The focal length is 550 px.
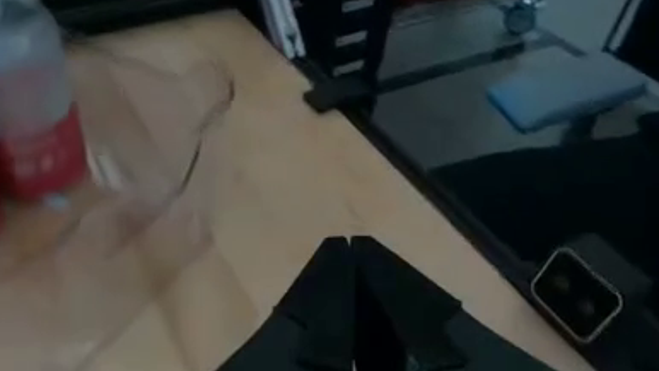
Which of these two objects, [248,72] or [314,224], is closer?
[314,224]

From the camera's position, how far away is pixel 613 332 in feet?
1.019

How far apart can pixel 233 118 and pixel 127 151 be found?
0.088 m

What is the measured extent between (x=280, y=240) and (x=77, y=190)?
14.3 cm

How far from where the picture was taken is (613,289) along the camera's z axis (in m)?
0.299

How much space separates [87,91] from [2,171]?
0.134 meters

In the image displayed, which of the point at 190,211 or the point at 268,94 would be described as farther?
the point at 268,94

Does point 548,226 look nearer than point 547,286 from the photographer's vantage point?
No

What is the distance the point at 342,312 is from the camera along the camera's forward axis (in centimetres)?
7.4

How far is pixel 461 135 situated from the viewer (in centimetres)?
200.3

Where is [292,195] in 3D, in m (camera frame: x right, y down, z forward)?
(-0.026, 0.007, 0.390)

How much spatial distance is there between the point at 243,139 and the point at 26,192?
0.158 m

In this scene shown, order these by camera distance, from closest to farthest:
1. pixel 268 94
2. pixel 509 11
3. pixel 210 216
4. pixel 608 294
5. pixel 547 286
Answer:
pixel 608 294 < pixel 547 286 < pixel 210 216 < pixel 268 94 < pixel 509 11

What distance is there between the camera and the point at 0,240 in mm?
329

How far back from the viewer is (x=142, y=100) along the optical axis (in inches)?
17.48

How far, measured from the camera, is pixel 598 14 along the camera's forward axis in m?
2.710

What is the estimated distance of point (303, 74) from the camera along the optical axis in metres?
0.501

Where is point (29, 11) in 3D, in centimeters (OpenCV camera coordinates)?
(-16.6, -9.7, 29.2)

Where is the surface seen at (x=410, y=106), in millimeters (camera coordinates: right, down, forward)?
(298, -294, 2083)

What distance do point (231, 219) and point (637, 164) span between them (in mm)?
561

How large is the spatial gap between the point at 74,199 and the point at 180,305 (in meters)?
0.112

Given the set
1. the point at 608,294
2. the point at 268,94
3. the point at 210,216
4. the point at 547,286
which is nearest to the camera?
the point at 608,294

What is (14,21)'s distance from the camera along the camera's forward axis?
286mm
